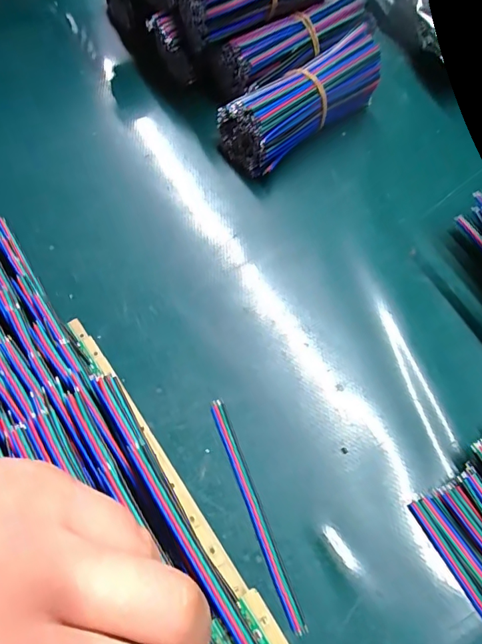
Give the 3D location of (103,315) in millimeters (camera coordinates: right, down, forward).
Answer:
(-71, -4, 230)

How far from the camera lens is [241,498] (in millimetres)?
197

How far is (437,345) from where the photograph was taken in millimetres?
229

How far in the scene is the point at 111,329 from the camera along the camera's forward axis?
0.745ft

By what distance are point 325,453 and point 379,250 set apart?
118mm

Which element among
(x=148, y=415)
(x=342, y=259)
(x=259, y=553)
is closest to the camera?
(x=259, y=553)

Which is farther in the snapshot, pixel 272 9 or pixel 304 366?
pixel 272 9

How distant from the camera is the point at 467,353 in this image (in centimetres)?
23.0

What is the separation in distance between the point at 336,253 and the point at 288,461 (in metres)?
0.116

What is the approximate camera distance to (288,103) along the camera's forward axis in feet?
0.822

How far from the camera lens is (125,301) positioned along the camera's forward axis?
23.6cm

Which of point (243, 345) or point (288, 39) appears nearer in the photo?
point (243, 345)

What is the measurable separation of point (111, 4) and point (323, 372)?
30.2 centimetres

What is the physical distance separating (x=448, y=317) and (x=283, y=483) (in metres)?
0.123

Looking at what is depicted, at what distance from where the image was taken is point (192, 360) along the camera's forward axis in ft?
0.734

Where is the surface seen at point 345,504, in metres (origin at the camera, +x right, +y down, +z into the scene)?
(0.046, 0.080, 0.197)

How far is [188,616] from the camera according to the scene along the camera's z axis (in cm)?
10.7

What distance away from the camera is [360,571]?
0.186 metres

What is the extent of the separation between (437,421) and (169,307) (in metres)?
0.144

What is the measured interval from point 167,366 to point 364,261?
12.2 centimetres

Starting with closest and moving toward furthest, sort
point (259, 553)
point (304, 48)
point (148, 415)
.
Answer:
point (259, 553) → point (148, 415) → point (304, 48)

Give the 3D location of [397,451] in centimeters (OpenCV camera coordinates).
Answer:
(7.2, 6.0, 20.6)
